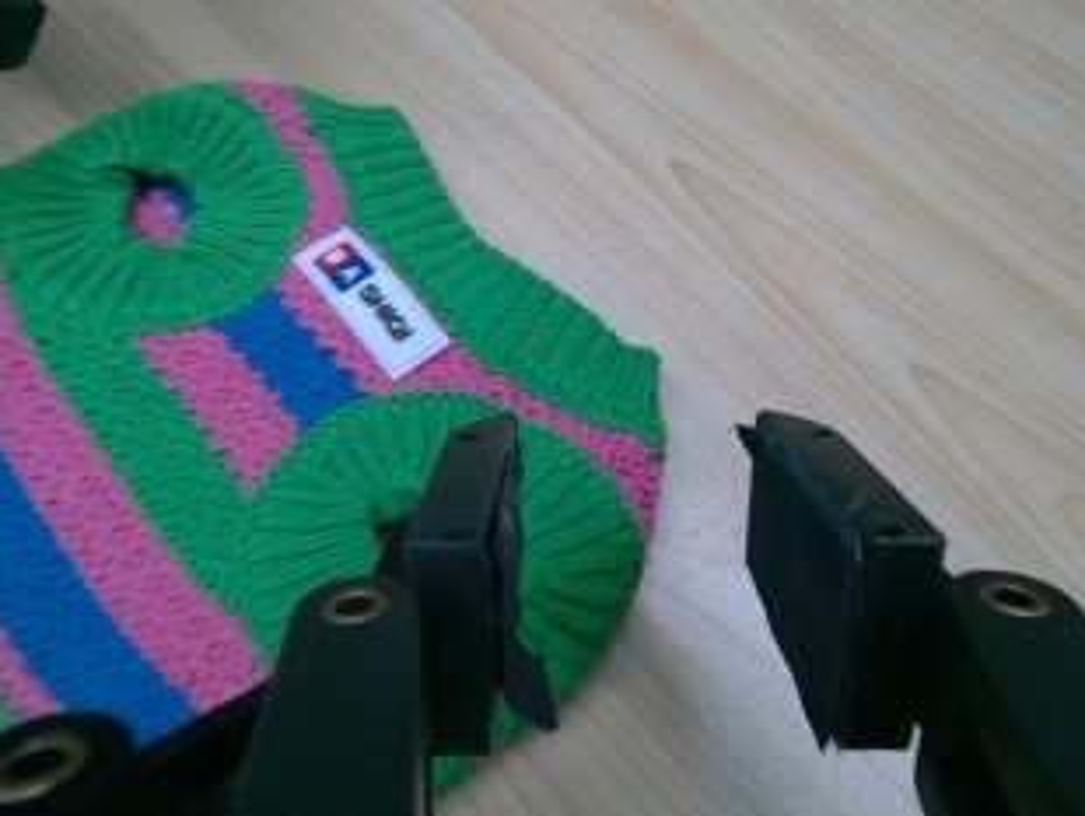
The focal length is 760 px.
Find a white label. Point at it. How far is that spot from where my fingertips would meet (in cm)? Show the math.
Where the fingertips would meet: at (633, 464), depth ≈ 11.2 cm
White label: at (355, 278), depth ≈ 16.1 cm
Ahead = object depth − fingertip depth = 16.1 − 11.2 = 4.9 cm
Right of the fingertips ≈ -5.5 cm
Down from the fingertips ≈ -3.6 cm
Distance = √(ahead² + right² + down²) = √(4.9² + (-5.5)² + (-3.6)²) = 8.2 cm
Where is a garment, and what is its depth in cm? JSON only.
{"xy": [138, 443], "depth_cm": 14.3}
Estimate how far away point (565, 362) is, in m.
0.15
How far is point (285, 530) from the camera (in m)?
0.14
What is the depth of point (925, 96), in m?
0.21
